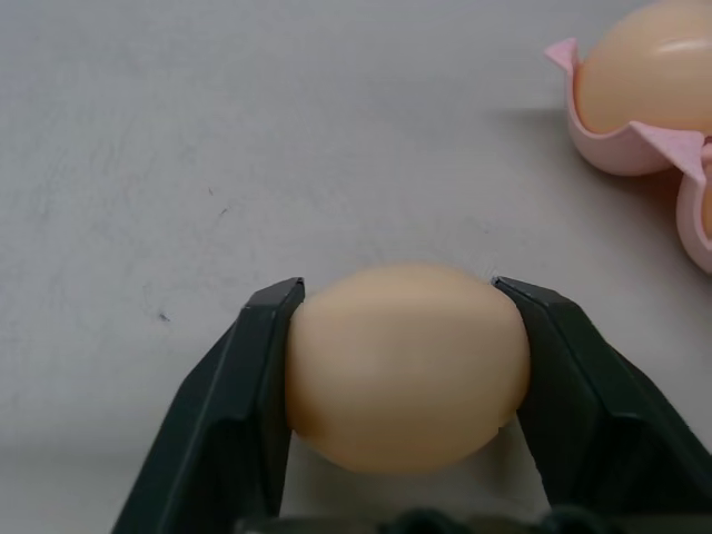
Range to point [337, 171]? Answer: 132 millimetres
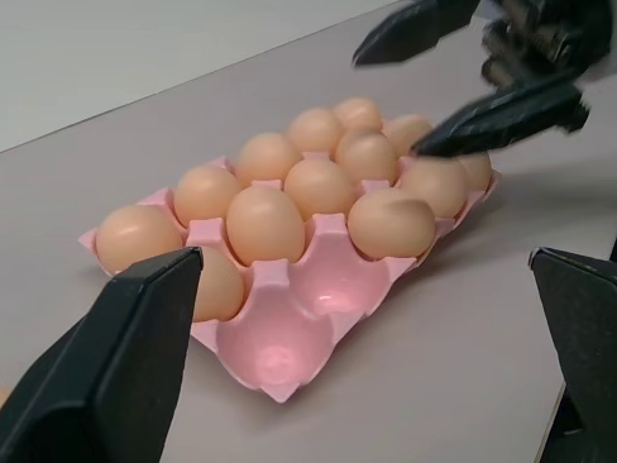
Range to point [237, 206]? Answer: 240 millimetres
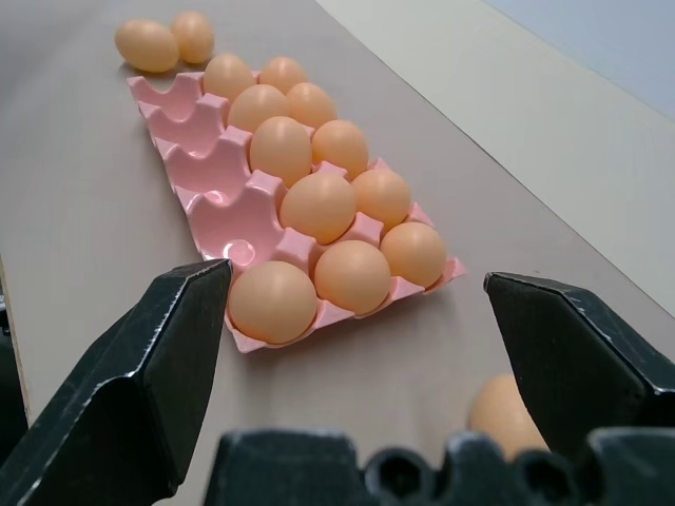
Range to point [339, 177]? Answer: 244 millimetres
